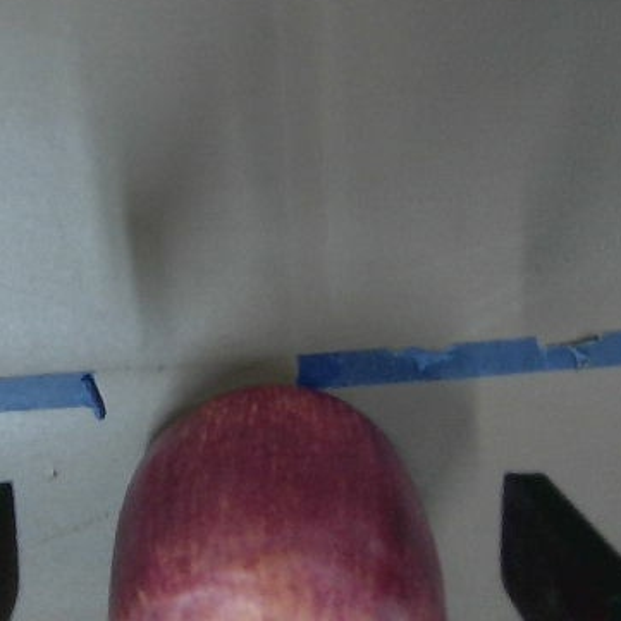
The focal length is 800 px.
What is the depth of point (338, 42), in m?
0.177
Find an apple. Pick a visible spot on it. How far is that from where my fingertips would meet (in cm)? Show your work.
Where the fingertips would meet: at (253, 496), depth ≈ 16.0 cm
Apple: at (272, 508), depth ≈ 15.1 cm
Ahead = object depth − fingertip depth = 15.1 − 16.0 = -0.9 cm
Right of the fingertips ≈ 0.3 cm
Down from the fingertips ≈ -0.1 cm
Distance = √(ahead² + right² + down²) = √((-0.9)² + 0.3² + (-0.1)²) = 1.0 cm
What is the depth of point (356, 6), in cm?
17.4
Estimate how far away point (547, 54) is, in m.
0.177
